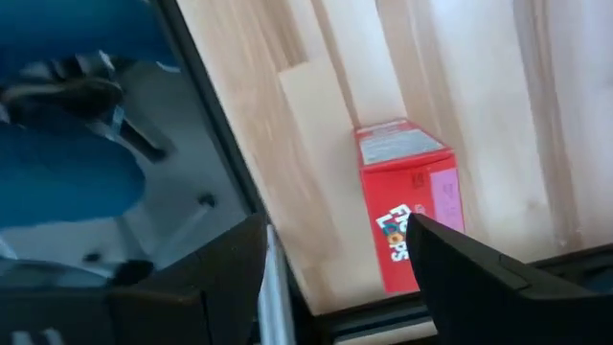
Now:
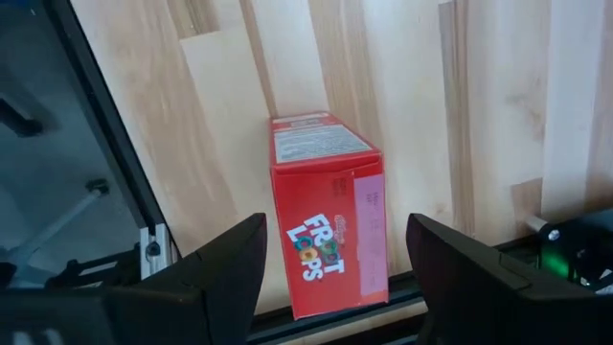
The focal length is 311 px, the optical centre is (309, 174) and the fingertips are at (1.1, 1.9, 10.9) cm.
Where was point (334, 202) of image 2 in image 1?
[414, 193]
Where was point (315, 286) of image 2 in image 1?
[402, 265]
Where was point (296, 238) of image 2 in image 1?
[384, 224]
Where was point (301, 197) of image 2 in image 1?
[386, 191]
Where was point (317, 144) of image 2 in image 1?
[397, 147]
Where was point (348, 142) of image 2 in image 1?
[423, 143]
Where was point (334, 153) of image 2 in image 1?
[412, 153]
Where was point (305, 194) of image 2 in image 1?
[389, 188]
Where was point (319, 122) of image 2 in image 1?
[398, 128]
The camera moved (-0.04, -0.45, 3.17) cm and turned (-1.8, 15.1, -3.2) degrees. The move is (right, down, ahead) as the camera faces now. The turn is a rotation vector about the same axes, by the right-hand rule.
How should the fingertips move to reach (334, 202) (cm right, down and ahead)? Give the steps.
Same point in image 1: (414, 193)
Lens distortion: small
With the camera's turn undone = (414, 193) rotated by (1.8, -15.1, 3.2) degrees = (327, 186)
Disparity in y = 186 − 202 = -16 px
Pixels from centre = 186 − 174 = 12 px
Depth = (focal length × move down − pixels from centre × move ahead) / disparity = (311 × (-0.45) − 12 × 3.17) / (-16) = (-139.95 − 38.04) / (-16) = -177.99 / (-16) = 11.1 cm
Right of the camera = (x − centre x) × depth / focal length = (334 − 309) × 11.1 / 311 = 0.9 cm
Down from the camera = (y − centre y) × depth / focal length = (202 − 174) × 11.1 / 311 = 1.0 cm
Offset = (right, down, depth) − fingertips = (0.9, 1.0, 11.1) − (1.1, 1.9, 10.9) = (-0.2, -0.9, 0.2) cm
Would the fingertips close on that exact spot? yes
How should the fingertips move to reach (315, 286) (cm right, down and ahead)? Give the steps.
Same point in image 1: (402, 265)
Lens distortion: small
With the camera's turn undone = (402, 265) rotated by (1.8, -15.1, 3.2) degrees = (312, 254)
Disparity in y = 254 − 286 = -32 px
Pixels from centre = 254 − 174 = 80 px
Depth = (focal length × move down − pixels from centre × move ahead) / disparity = (311 × (-0.45) − 80 × 3.17) / (-32) = (-139.95 − 253.6) / (-32) = -393.55 / (-32) = 12.3 cm
Right of the camera = (x − centre x) × depth / focal length = (315 − 309) × 12.3 / 311 = 0.2 cm
Down from the camera = (y − centre y) × depth / focal length = (286 − 174) × 12.3 / 311 = 4.4 cm
Offset = (right, down, depth) − fingertips = (0.2, 4.4, 12.3) − (1.1, 1.9, 10.9) = (-0.9, 2.5, 1.4) cm
Would the fingertips close on that exact spot? no
